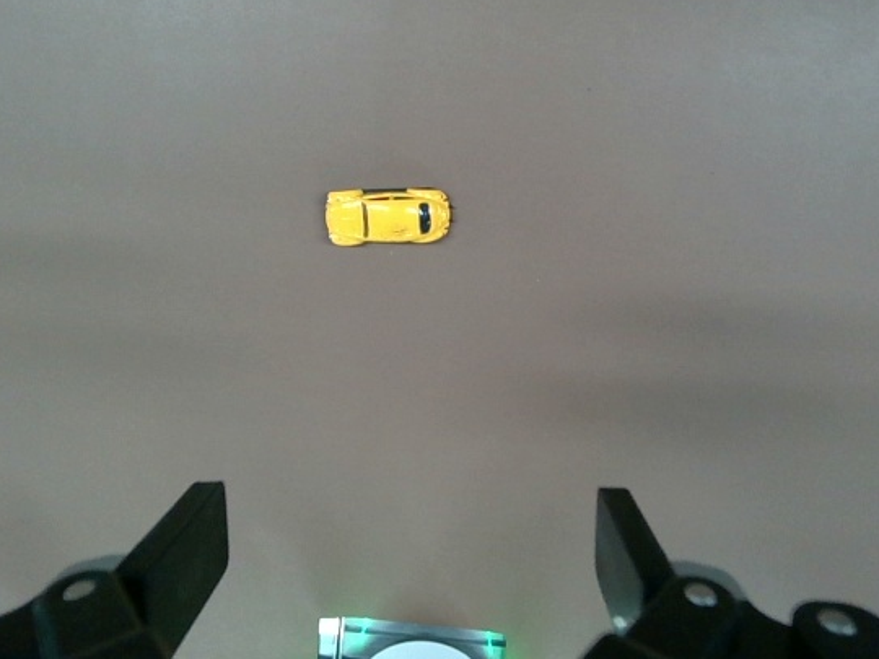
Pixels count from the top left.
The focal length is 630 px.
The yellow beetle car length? 4.1 inches
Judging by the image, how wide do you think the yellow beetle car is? 1.7 inches
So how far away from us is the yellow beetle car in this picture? 20.5 inches
